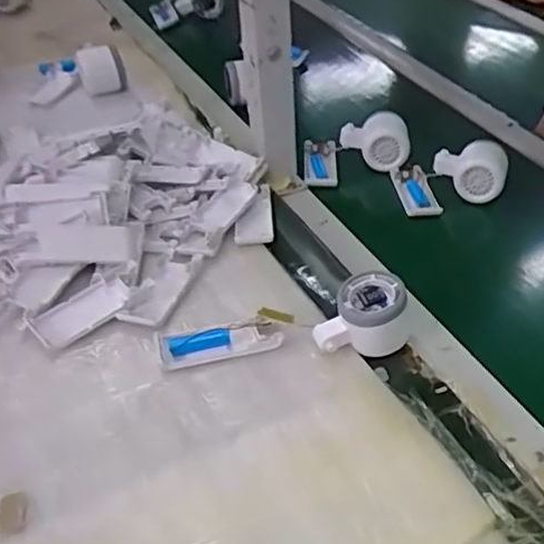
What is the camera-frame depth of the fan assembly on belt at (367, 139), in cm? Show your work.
Opposite edges: (303, 163), (409, 135)
Actual span across the view ≈ 13.3 cm
Span in the image = √((409 - 303)² + (163 - 135)²) = 110 px
Focal length ≈ 650 px
Distance = focal length × actual span / span in the image = 650 × 13.3 / 110 = 78.6 cm
